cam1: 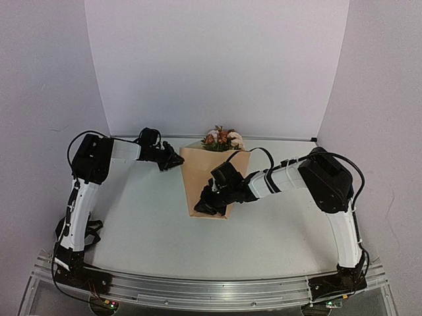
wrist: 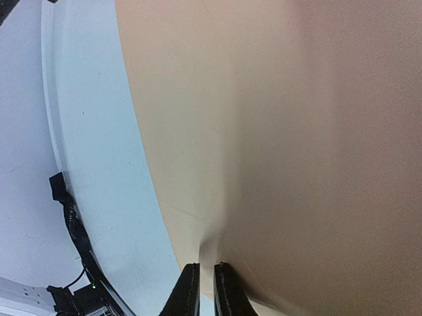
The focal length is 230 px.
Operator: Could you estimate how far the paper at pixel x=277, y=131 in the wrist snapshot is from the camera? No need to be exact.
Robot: Approximately 2 inches.
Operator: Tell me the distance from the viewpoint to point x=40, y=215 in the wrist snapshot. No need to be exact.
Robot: Depth: 18 inches.
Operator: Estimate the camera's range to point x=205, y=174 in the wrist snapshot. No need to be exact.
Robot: It's about 3 inches away.
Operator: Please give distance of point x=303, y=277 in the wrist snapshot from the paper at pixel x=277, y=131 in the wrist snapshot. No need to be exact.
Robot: 2 inches
